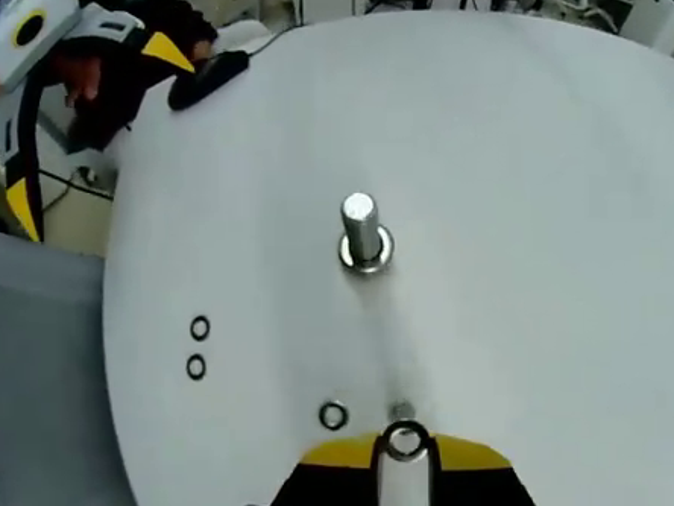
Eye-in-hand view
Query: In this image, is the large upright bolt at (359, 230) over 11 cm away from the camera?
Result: yes
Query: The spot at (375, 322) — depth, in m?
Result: Maybe 0.202 m.
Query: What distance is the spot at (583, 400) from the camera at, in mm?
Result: It's about 156 mm away.
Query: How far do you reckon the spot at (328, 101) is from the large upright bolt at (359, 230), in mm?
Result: I'd say 188 mm.
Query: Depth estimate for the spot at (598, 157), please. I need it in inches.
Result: About 9.2 in.
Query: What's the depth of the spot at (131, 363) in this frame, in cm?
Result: 21.8 cm, roughly.
